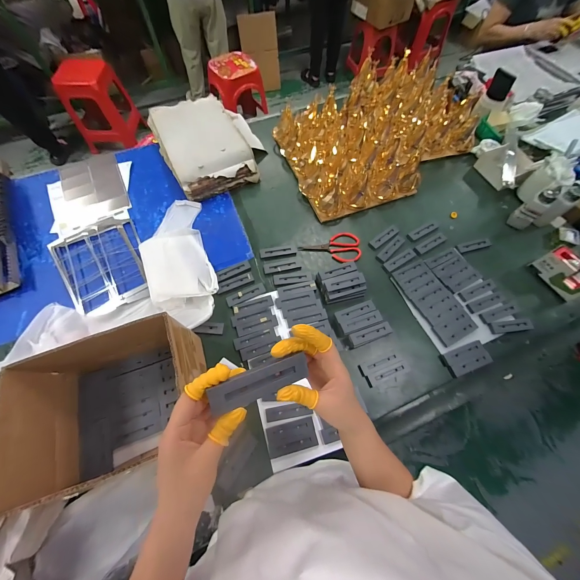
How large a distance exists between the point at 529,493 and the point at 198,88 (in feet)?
10.71

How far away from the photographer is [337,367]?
292mm

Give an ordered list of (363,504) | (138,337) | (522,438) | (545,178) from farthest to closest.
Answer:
(522,438) > (545,178) > (138,337) > (363,504)

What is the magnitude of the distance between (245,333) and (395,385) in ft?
1.30

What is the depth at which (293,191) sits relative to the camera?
0.87 metres

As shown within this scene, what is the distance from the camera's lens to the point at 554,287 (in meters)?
0.70

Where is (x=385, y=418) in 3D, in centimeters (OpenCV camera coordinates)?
(22.4, 30.2, 59.6)

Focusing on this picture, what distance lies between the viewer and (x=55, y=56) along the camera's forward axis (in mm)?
1805

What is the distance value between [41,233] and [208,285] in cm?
57.5

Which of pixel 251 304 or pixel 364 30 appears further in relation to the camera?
pixel 364 30

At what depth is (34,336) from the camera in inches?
23.04

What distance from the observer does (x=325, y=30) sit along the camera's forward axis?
1.94 m

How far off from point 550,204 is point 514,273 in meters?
0.20

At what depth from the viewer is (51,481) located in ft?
1.51

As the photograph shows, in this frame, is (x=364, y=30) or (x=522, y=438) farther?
(x=364, y=30)

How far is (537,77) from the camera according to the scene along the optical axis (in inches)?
40.73

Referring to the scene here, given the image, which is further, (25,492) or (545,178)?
(545,178)

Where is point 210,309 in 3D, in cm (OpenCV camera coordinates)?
(-20.9, 5.0, 66.5)

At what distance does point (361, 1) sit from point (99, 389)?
2.73 m

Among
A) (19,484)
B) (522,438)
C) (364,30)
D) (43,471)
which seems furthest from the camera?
(364,30)

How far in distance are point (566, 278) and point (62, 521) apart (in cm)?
127.1

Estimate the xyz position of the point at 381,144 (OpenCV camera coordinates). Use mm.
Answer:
(320, -507, 883)

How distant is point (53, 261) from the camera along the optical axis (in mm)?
737
